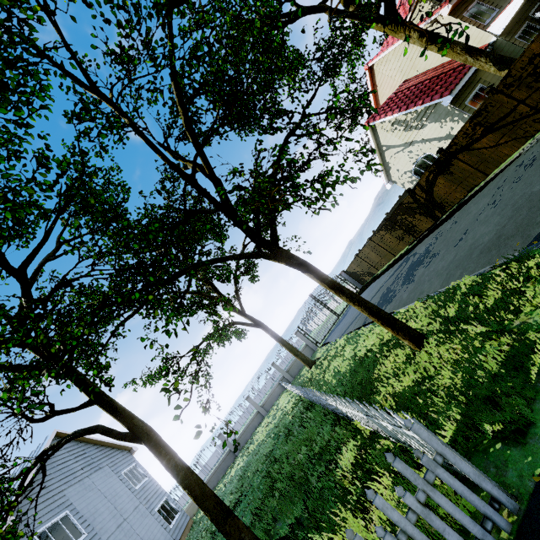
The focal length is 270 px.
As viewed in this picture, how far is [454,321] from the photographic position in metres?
5.87

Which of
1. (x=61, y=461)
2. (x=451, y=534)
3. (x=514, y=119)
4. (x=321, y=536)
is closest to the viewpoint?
(x=451, y=534)

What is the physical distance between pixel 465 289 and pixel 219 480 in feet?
71.7

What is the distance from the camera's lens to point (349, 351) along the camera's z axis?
12.4 metres

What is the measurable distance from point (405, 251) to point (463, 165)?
22.0 feet

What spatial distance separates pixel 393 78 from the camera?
18.9 m

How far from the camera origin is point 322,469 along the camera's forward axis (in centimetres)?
631

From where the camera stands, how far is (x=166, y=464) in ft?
19.8

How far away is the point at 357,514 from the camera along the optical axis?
431 cm

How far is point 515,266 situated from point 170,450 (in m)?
8.23

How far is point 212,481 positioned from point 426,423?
21682 millimetres

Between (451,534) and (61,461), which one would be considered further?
(61,461)

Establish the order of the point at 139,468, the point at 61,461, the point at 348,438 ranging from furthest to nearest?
the point at 139,468
the point at 61,461
the point at 348,438

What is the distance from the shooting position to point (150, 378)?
18719 millimetres

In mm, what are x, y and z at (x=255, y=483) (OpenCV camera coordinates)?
(-556, 8020, 10164)

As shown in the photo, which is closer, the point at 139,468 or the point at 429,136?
the point at 429,136

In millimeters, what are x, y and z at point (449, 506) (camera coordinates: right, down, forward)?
(1654, 2183, 2490)

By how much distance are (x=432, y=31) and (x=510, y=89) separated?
5.91 metres

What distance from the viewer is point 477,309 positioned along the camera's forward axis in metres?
5.14

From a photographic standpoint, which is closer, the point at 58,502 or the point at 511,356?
the point at 511,356

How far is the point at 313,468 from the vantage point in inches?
265

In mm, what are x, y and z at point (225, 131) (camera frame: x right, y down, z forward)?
(-1014, -3177, 6180)

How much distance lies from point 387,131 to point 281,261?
14.9 metres
